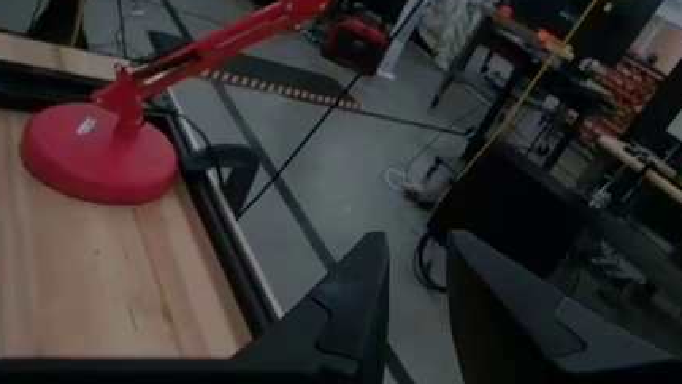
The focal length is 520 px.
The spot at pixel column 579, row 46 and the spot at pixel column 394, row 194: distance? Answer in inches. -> approx 46.5 in
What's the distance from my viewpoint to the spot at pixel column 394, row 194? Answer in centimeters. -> Its depth is about 270.4 cm.
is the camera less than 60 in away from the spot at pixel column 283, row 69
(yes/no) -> No
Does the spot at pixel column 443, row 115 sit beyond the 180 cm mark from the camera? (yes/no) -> Yes
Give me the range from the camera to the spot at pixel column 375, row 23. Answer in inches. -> Depth: 162.4 in.
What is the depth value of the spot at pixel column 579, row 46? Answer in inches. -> Maybe 96.0 in.
